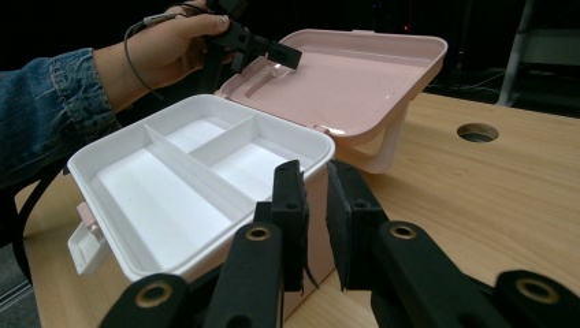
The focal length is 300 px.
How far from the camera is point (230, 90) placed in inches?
14.72

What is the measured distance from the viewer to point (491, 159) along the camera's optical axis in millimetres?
357

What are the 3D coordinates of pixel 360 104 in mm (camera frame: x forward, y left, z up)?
(306, -74, 62)

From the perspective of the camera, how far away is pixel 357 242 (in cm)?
7.7

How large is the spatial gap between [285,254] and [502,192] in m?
0.33

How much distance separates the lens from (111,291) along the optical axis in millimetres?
309

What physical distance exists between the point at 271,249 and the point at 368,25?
1987mm

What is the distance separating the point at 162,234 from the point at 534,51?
5.764ft

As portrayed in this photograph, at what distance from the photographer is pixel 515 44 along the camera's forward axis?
1.37 metres

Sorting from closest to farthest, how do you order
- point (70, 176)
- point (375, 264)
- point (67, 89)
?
1. point (375, 264)
2. point (67, 89)
3. point (70, 176)

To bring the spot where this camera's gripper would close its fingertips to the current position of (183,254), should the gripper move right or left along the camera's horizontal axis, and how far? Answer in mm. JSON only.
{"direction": "left", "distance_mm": 78}

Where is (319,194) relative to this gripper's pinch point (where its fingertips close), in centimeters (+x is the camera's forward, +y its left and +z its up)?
(10.3, -1.3, -1.3)

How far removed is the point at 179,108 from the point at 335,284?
0.818 ft

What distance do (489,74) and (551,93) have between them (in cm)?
38.3

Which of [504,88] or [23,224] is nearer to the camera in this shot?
[23,224]

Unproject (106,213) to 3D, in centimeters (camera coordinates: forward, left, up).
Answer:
(21.2, 13.2, -3.5)

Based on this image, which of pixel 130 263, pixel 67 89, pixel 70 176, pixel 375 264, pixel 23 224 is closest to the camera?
pixel 375 264

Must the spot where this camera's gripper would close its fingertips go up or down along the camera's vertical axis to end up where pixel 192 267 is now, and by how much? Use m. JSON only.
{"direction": "down", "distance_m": 0.045}

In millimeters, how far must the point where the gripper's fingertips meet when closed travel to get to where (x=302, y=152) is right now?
138

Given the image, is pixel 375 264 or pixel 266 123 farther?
pixel 266 123

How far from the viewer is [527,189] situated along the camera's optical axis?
0.31m

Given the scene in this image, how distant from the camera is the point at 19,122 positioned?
0.31 metres

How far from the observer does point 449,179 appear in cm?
34.4

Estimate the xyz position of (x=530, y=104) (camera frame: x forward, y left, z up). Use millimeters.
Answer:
(1530, -1254, 313)

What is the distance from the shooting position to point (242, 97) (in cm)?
36.5

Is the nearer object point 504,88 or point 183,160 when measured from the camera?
point 183,160

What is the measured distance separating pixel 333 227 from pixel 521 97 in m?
1.98
